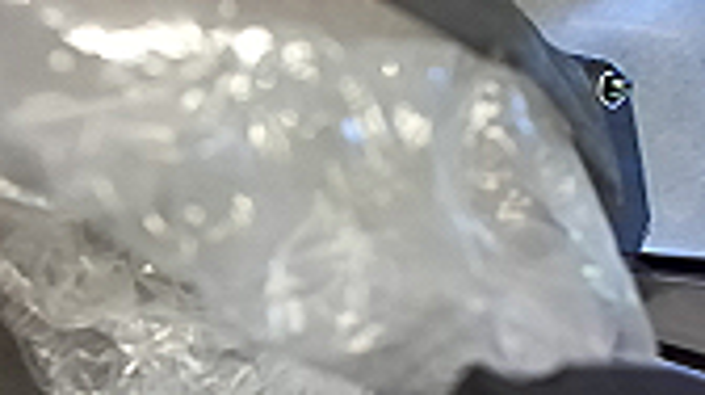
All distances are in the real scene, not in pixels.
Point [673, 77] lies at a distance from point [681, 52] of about 76 mm.
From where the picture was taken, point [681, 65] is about 1131 mm away.
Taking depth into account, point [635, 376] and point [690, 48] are 1455 mm apart.
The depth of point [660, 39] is 1076 mm.
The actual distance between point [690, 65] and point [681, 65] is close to 50 mm.
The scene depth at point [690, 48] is 1117 mm.
